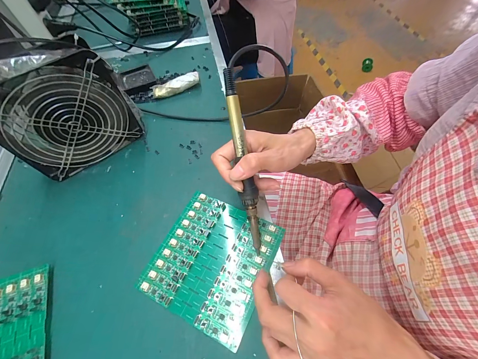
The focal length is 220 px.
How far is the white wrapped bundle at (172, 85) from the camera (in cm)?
43.2
